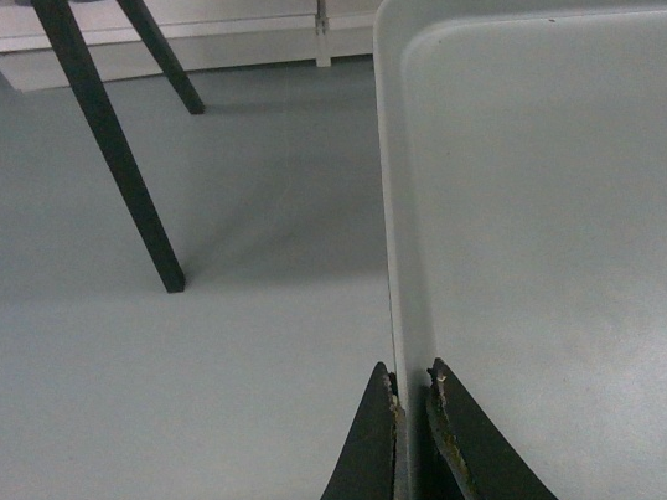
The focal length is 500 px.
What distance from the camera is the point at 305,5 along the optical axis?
4.385 ft

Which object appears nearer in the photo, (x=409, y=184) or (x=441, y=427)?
(x=441, y=427)

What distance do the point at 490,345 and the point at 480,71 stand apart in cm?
9.2

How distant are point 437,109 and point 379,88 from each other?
0.76 inches

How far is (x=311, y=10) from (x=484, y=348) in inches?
54.24

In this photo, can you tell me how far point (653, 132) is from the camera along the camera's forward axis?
13.6 centimetres

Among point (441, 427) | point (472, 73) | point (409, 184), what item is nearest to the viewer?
point (441, 427)

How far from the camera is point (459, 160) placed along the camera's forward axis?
141mm

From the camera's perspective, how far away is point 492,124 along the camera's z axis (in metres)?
0.146

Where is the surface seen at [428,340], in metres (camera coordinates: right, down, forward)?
(0.021, 0.020, 0.110)

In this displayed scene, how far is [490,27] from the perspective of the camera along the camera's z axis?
16.7 cm

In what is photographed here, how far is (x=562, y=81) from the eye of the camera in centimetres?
15.2

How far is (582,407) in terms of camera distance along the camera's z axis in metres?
0.100

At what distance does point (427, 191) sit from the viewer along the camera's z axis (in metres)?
0.136

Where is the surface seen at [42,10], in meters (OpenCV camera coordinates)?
(-0.391, -0.323, 0.707)

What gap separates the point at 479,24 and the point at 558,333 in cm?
11.2

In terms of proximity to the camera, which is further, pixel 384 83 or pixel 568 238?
pixel 384 83

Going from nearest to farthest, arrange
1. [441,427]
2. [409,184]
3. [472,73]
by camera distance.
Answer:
[441,427] → [409,184] → [472,73]

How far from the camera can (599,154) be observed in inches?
5.31

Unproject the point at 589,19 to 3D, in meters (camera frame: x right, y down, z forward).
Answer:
(0.085, -0.077, 0.164)

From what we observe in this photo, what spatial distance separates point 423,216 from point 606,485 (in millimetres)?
73

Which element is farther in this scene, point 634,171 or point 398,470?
point 634,171

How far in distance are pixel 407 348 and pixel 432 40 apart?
113 millimetres
